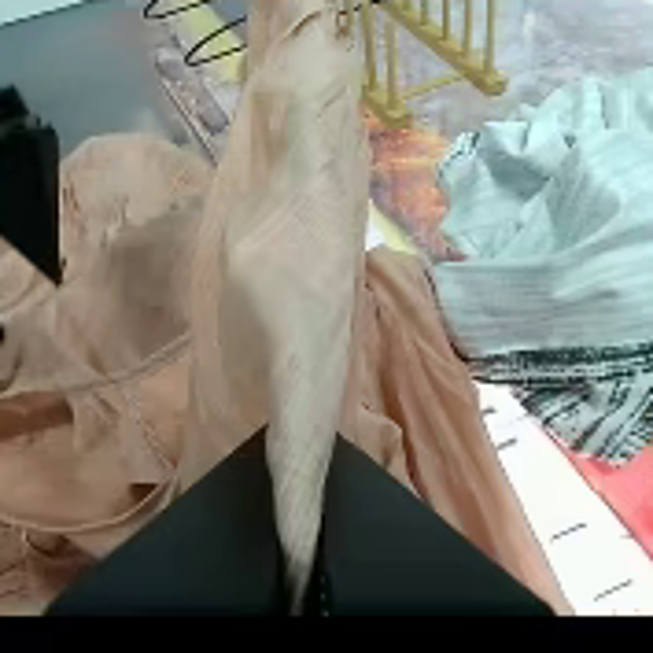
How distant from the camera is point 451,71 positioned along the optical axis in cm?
84.2

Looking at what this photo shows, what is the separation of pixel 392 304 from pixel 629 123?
199mm

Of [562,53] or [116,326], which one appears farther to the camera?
[562,53]

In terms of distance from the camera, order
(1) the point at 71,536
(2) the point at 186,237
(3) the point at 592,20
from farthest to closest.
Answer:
(3) the point at 592,20 → (2) the point at 186,237 → (1) the point at 71,536

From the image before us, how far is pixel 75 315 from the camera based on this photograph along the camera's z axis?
581 mm

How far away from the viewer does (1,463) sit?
0.499 m

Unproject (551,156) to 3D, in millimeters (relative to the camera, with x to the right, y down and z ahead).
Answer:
(149, -112, 570)

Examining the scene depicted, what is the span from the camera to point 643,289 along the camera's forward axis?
53.5 centimetres

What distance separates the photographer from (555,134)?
1.902 ft

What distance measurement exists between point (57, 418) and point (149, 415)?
6.1 centimetres

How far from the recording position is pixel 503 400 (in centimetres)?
55.5

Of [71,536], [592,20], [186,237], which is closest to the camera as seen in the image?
[71,536]

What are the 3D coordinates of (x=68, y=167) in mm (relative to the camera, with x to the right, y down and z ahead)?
(-224, -138, 728)

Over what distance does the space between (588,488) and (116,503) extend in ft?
0.909

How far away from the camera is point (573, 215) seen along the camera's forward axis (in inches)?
21.14

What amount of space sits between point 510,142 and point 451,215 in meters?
0.063

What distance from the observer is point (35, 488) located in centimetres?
48.2

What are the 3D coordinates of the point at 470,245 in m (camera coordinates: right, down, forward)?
(0.098, -0.055, 0.581)

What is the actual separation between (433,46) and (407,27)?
43mm

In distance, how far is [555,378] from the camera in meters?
0.549

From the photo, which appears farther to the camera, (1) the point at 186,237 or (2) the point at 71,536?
(1) the point at 186,237

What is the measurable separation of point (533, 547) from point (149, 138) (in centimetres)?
49.3

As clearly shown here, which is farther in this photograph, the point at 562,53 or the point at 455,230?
the point at 562,53
